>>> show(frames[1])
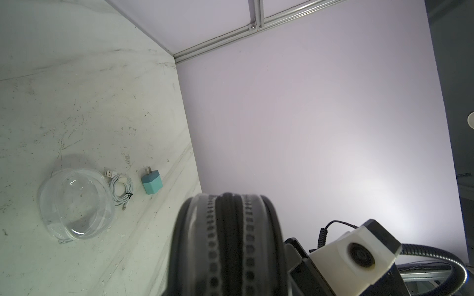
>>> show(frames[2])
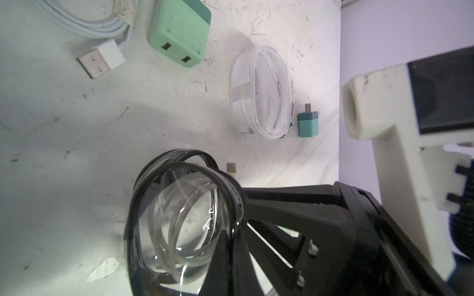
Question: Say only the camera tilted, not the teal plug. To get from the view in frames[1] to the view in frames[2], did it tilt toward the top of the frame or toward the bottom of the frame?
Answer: toward the bottom of the frame

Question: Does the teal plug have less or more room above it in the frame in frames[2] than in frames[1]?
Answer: less

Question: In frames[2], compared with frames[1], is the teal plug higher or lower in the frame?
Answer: higher

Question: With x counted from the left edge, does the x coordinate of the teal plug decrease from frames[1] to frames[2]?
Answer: no

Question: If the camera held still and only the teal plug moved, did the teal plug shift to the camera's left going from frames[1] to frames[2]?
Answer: no

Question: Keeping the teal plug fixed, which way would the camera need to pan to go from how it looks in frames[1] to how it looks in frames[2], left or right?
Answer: left

